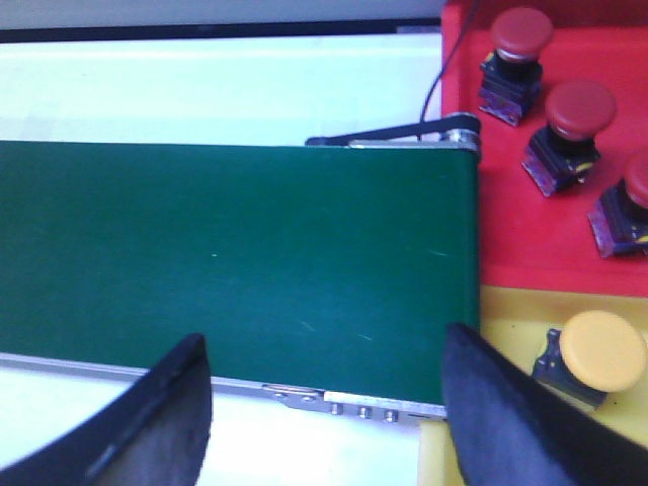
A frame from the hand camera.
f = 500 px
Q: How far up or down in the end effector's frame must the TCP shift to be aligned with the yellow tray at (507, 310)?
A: Down by 0.089 meters.
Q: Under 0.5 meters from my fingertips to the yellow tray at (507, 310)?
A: Yes.
